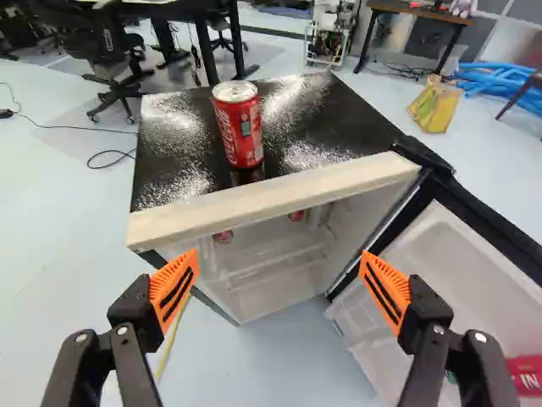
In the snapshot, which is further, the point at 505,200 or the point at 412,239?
the point at 505,200

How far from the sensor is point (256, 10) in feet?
12.67

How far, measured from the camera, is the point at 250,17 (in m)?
3.54

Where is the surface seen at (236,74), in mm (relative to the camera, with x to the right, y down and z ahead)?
(-484, -1597, 2317)

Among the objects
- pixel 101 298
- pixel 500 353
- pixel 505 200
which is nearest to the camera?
pixel 500 353

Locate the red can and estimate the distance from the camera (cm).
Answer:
(240, 131), 27.0 cm

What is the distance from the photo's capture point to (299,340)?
84.6 centimetres

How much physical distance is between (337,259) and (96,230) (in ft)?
4.27

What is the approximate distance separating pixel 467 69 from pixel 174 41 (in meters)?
3.96

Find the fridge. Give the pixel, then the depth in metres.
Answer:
[279,197], 0.279 metres

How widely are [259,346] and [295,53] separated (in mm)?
3368

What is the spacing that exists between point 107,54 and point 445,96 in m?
2.56

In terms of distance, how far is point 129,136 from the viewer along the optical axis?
1631 mm

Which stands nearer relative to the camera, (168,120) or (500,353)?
(500,353)

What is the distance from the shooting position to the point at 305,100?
43.6cm

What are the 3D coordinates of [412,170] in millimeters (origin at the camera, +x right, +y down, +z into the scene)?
(213, -66, 320)

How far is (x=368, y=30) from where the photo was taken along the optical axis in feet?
7.62

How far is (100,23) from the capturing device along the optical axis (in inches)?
48.49

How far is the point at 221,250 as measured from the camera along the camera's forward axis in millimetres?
691
